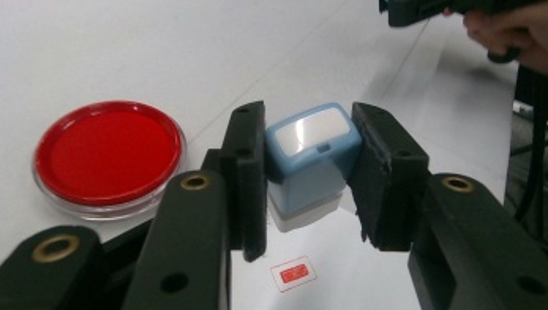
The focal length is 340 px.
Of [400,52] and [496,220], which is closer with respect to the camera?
[496,220]

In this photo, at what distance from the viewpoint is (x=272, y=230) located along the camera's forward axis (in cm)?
19.1

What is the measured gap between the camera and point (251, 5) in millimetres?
359

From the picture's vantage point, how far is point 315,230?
195 millimetres

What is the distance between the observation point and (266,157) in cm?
9.2

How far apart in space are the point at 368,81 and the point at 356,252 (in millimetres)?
168

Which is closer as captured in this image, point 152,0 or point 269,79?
point 269,79

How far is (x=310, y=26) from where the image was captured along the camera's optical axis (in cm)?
35.0

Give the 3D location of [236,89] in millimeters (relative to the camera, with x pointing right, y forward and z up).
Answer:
(-29, 267, 50)

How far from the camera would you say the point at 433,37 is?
0.377 meters

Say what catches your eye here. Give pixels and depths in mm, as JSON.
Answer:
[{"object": "pale blue stamp", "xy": [311, 158], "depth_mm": 84}]

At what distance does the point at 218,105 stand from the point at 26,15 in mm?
186

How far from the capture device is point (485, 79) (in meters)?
0.336

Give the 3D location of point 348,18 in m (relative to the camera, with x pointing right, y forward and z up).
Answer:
(0.081, 0.375, 0.149)

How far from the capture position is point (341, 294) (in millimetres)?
172

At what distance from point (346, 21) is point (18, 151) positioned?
1.031 ft

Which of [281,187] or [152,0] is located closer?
[281,187]

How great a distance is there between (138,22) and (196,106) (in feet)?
0.391
